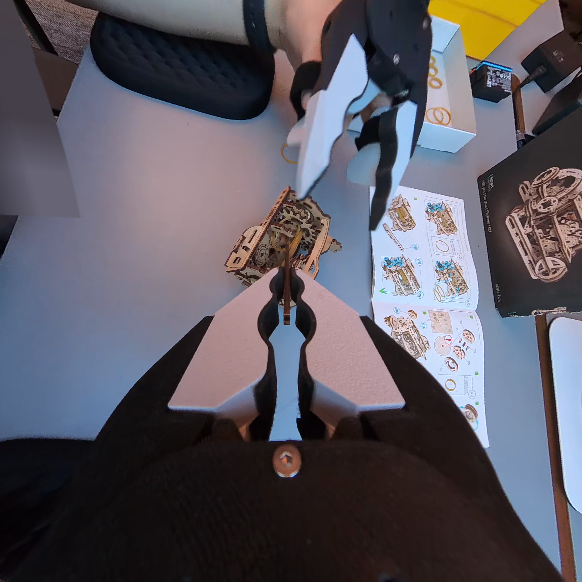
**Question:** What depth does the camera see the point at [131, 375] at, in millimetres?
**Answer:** I'd say 209 mm.

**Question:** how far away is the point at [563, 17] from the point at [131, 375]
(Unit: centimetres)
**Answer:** Roughly 372.0 cm in a straight line.

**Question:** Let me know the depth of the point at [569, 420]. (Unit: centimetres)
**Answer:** Estimated at 29.6 cm.

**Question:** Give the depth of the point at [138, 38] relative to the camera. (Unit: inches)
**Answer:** Close to 9.8 in.

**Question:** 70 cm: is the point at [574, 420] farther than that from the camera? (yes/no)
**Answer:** no

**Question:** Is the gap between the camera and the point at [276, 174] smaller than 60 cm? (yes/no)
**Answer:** yes

